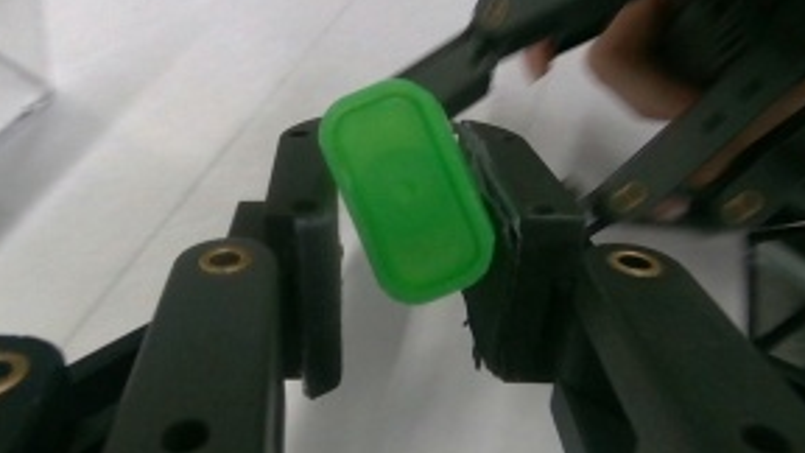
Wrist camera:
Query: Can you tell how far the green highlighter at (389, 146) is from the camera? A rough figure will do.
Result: 9 cm.
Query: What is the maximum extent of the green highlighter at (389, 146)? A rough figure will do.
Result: 3 cm or so.
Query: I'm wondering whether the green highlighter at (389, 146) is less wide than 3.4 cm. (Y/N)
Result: Y
